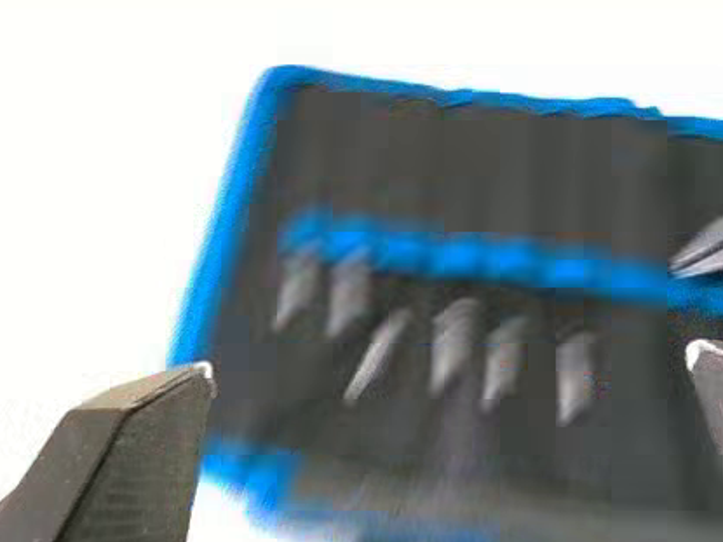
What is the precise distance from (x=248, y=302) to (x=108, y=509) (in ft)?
0.477

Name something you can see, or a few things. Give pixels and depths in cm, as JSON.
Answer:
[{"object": "roll", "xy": [527, 333], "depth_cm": 20.7}]

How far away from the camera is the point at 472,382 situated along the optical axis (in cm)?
19.7

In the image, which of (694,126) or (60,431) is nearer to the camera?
(60,431)

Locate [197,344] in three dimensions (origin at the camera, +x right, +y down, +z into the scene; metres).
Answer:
(-0.049, 0.022, 0.206)

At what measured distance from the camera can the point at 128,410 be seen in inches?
3.00

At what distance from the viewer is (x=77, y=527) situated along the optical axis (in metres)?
0.062

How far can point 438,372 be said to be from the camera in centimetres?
19.9

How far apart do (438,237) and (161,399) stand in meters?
0.151

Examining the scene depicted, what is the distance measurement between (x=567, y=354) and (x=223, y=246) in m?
0.113

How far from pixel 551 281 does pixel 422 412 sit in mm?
61

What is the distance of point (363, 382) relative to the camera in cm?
19.7

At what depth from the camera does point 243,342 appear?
20.4cm

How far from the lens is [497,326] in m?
0.208

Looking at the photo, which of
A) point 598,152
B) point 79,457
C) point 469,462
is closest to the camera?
point 79,457

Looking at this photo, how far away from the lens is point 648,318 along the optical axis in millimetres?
211

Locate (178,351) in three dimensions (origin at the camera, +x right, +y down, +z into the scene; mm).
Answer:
(-54, 24, 205)
